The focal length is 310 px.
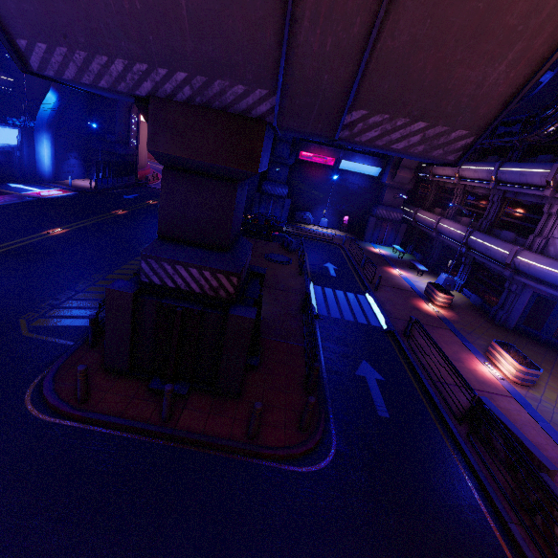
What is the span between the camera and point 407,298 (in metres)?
20.0

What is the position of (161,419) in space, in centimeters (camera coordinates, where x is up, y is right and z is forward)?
(-357, -301, 786)

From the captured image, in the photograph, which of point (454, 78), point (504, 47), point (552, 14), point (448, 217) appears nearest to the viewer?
point (552, 14)

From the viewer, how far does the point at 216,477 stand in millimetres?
7054

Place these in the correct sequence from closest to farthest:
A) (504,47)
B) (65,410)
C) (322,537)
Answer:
(504,47) < (322,537) < (65,410)

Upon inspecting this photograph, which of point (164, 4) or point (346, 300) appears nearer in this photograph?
point (164, 4)

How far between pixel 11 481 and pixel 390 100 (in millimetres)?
10591

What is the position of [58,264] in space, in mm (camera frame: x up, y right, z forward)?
(721, -10703, 14647)

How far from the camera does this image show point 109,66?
20.5 ft

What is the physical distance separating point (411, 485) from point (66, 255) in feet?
58.0

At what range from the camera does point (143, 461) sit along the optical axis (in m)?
7.00

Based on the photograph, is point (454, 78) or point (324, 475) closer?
point (454, 78)

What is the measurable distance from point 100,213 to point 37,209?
3.98 metres

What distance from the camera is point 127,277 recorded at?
49.2ft

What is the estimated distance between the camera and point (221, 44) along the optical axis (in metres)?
5.50

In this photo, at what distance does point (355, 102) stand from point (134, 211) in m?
25.1

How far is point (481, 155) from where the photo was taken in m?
24.5

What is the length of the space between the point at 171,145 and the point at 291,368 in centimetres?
792

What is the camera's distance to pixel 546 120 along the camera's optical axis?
50.6 ft

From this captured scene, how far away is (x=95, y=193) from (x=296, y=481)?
3171 cm

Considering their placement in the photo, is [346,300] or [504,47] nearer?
[504,47]

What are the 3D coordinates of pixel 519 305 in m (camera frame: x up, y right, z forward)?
(-1.53, 14.01, 18.23)

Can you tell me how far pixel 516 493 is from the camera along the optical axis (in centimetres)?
776
